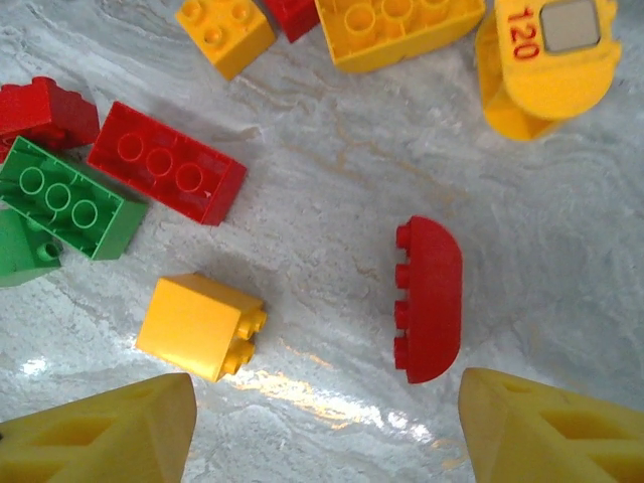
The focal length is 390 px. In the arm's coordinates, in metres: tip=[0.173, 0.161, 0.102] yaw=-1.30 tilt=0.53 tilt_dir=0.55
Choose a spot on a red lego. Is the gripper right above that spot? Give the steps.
Red lego: at (428, 316)
Going straight down, the gripper lands at: (357, 331)
Gap right in the image ≈ 0.029 m
Gap up in the image ≈ 0.011 m
Image right, in the arm's axes = (cos(yaw), sin(yaw)) = (cos(-1.30), sin(-1.30)) = (0.267, -0.964)
Image up, in the arm's axes = (-sin(yaw), cos(yaw)) = (0.964, 0.267)
Move = gap right * image right + gap up * image up = 0.029 * (0.267, -0.964) + 0.011 * (0.964, 0.267) = (0.018, -0.025) m
Target = tip + move = (0.173, 0.161) + (0.018, -0.025) = (0.191, 0.136) m
Distance to move = sqrt(0.018^2 + (-0.025)^2) = 0.031 m
Lined up (within 0.02 m)? 0.031 >= 0.02, so no
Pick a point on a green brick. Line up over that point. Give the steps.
Green brick: at (54, 191)
Going straight down, the gripper lands at: (357, 331)
Gap right in the image ≈ -0.138 m
Gap up in the image ≈ 0.067 m
Image right, in the arm's axes = (cos(yaw), sin(yaw)) = (cos(-1.30), sin(-1.30)) = (0.267, -0.964)
Image up, in the arm's axes = (-sin(yaw), cos(yaw)) = (0.964, 0.267)
Move = gap right * image right + gap up * image up = -0.138 * (0.267, -0.964) + 0.067 * (0.964, 0.267) = (0.028, 0.151) m
Target = tip + move = (0.173, 0.161) + (0.028, 0.151) = (0.201, 0.312) m
Distance to move = sqrt(0.028^2 + 0.151^2) = 0.154 m
Lined up before the move (within 0.02 m)? 0.154 >= 0.02, so no
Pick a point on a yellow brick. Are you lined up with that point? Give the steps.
Yellow brick: at (199, 324)
Going straight down, the gripper lands at: (357, 331)
Gap right in the image ≈ -0.061 m
Gap up in the image ≈ 0.008 m
Image right, in the arm's axes = (cos(yaw), sin(yaw)) = (cos(-1.30), sin(-1.30)) = (0.267, -0.964)
Image up, in the arm's axes = (-sin(yaw), cos(yaw)) = (0.964, 0.267)
Move = gap right * image right + gap up * image up = -0.061 * (0.267, -0.964) + 0.008 * (0.964, 0.267) = (-0.009, 0.061) m
Target = tip + move = (0.173, 0.161) + (-0.009, 0.061) = (0.164, 0.222) m
Distance to move = sqrt((-0.009)^2 + 0.061^2) = 0.062 m
Lined up (within 0.02 m)? 0.062 >= 0.02, so no
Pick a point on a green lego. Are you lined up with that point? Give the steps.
Green lego: at (30, 252)
Going straight down, the gripper lands at: (357, 331)
Gap right in the image ≈ -0.155 m
Gap up in the image ≈ 0.040 m
Image right, in the arm's axes = (cos(yaw), sin(yaw)) = (cos(-1.30), sin(-1.30)) = (0.267, -0.964)
Image up, in the arm's axes = (-sin(yaw), cos(yaw)) = (0.964, 0.267)
Move = gap right * image right + gap up * image up = -0.155 * (0.267, -0.964) + 0.040 * (0.964, 0.267) = (-0.003, 0.160) m
Target = tip + move = (0.173, 0.161) + (-0.003, 0.160) = (0.170, 0.321) m
Distance to move = sqrt((-0.003)^2 + 0.160^2) = 0.160 m
Lined up (within 0.02 m)? 0.160 >= 0.02, so no
